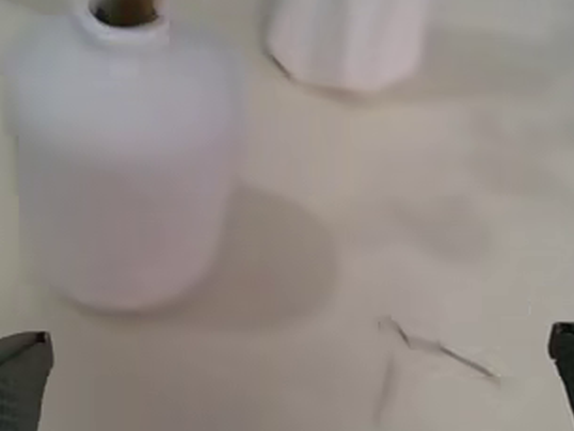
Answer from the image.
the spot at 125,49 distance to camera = 20 cm
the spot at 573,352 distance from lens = 10 cm
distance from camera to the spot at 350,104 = 36 cm
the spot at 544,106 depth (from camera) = 38 cm
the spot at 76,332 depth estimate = 25 cm
